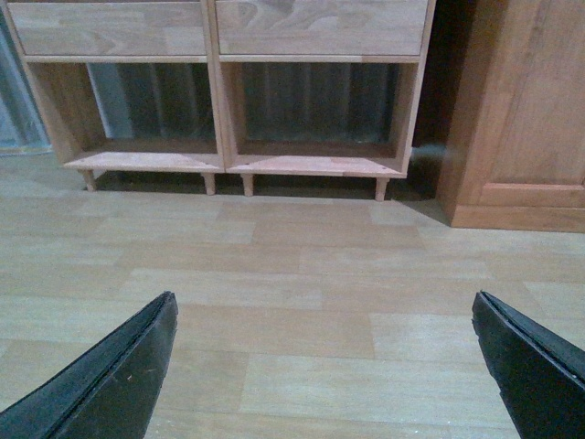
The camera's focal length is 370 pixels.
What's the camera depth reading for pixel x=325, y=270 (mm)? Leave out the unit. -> 925
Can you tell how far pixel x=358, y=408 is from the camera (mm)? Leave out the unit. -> 617
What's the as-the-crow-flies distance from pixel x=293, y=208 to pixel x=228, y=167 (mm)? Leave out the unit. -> 266
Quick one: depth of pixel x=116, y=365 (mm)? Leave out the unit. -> 72
